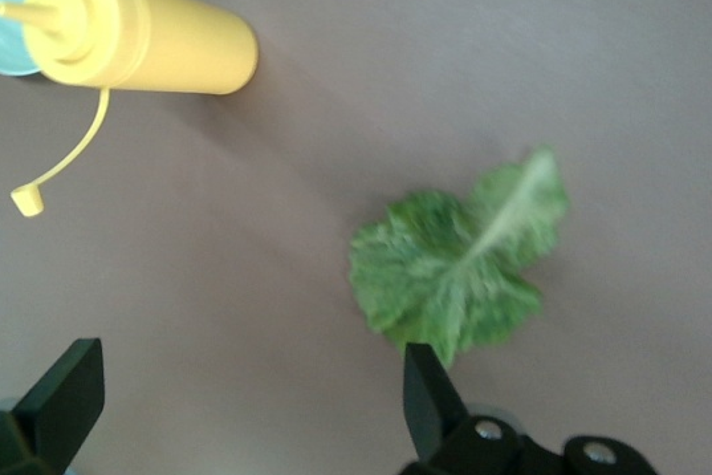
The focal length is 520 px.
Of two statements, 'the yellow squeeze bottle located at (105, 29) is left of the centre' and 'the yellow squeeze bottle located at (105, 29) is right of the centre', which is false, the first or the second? the second
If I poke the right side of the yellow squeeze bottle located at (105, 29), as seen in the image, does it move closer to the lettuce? no
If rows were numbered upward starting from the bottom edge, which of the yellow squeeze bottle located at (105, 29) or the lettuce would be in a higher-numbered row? the yellow squeeze bottle
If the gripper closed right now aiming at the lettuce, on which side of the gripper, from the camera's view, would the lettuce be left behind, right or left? right
